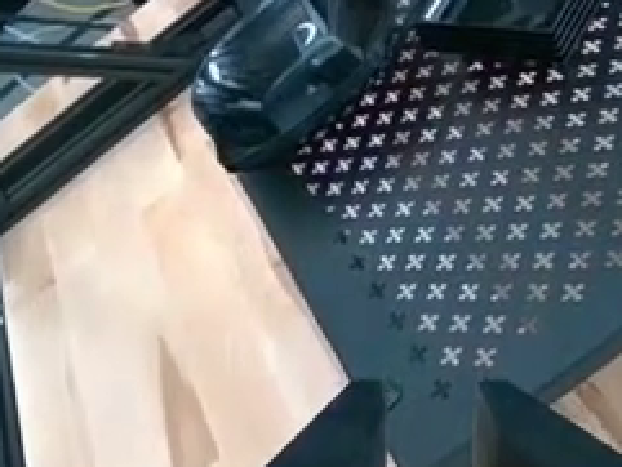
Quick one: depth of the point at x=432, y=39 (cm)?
~30.5 centimetres

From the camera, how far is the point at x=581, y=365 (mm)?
~228 millimetres

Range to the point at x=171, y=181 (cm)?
~66.9 centimetres

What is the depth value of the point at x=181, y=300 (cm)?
~58.1 centimetres

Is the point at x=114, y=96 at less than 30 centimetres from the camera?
no

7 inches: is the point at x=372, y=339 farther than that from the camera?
yes

